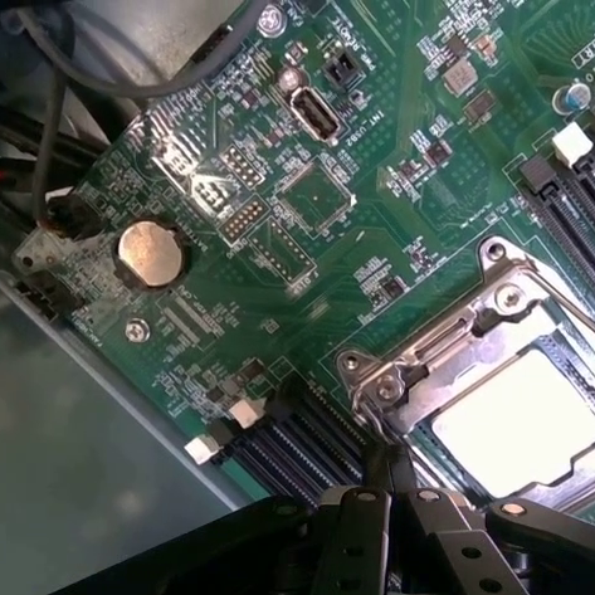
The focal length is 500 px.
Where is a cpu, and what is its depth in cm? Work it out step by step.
Pixel: (517, 418)
Endpoints: (469, 472), (569, 382)
Apparent size = sqrt((569 - 469)^2 + (472 - 382)^2) = 135 px
Physical size ≈ 4.2 cm
Depth = focal length * physical size / apparent size = 500 * 4.2 / 135 = 15.6 cm
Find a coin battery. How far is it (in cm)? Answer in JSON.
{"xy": [150, 255], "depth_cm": 14.8}
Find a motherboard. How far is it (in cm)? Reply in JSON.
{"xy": [325, 201], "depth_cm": 14.5}
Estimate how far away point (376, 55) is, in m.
0.132
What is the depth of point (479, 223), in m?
0.144
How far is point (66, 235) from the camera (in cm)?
13.7
